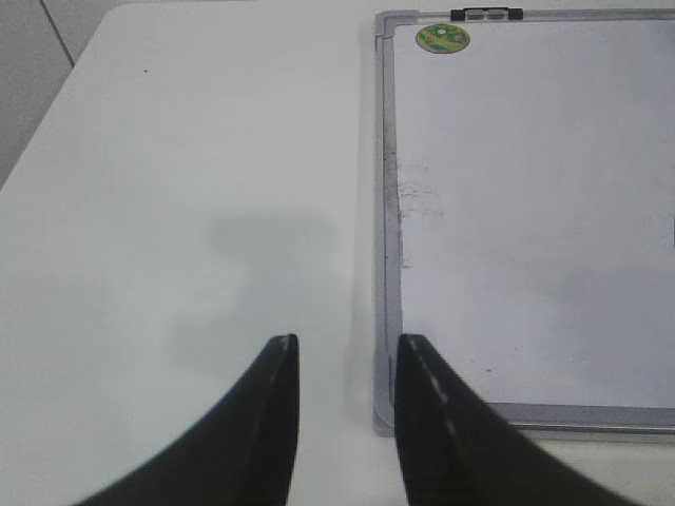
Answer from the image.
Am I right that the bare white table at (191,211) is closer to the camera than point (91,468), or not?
No.

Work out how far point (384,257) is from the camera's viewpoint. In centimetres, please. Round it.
38 cm.

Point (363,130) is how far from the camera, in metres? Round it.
0.48 m.

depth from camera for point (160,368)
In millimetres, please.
339 mm.

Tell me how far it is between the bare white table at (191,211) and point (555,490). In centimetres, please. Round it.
39 cm.

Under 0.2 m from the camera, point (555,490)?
Yes.

